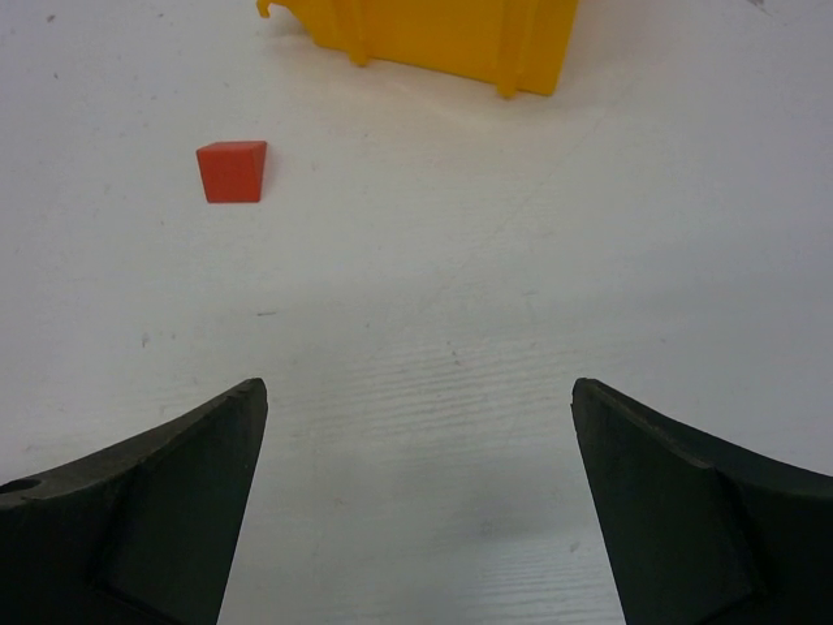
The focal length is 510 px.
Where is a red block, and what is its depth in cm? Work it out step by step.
Location: (229, 163)
Edges: (201, 171), (262, 171)
Span in the image = 262 - 201 = 61 px
Physical span ~ 3.2 cm
Distance from the camera = focal length * physical span / span in the image = 510 * 3.2 / 61 = 26.8 cm
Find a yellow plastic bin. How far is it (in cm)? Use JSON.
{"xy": [508, 44], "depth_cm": 25.5}
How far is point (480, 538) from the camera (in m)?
0.220
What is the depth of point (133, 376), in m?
0.250
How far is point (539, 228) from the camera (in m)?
0.262
